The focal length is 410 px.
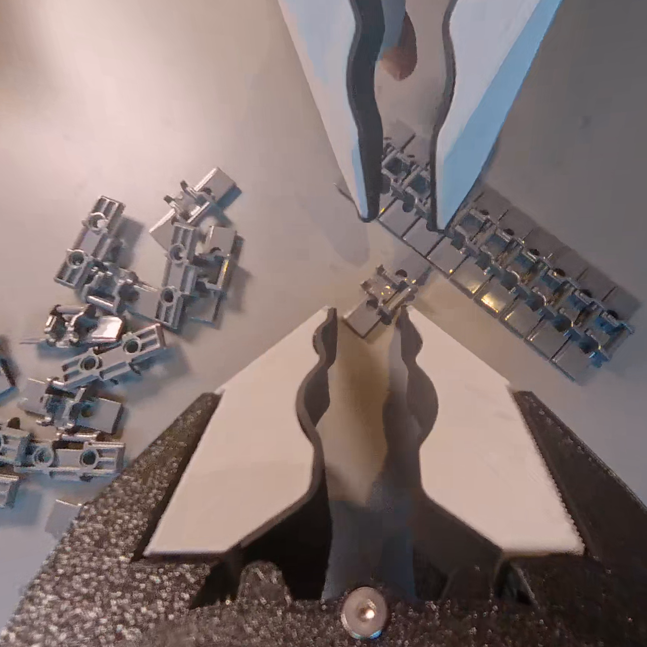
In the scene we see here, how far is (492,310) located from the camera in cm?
14.8

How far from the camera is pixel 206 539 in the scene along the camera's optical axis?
0.065 metres

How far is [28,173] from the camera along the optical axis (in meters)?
0.193

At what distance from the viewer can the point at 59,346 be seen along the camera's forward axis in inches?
6.46

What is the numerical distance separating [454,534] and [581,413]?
10.1 cm

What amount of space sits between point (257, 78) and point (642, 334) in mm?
187

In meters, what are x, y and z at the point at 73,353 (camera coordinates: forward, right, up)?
(0.170, -0.093, -0.014)

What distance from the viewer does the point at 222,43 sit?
19.5 cm

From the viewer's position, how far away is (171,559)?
63 millimetres

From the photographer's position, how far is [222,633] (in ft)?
0.161

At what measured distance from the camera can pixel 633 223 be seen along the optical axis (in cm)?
14.6

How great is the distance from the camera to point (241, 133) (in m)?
0.183

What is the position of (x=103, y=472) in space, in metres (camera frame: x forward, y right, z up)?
(0.149, -0.074, -0.053)

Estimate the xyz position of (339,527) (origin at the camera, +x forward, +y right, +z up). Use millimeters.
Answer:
(139, 7, -73)
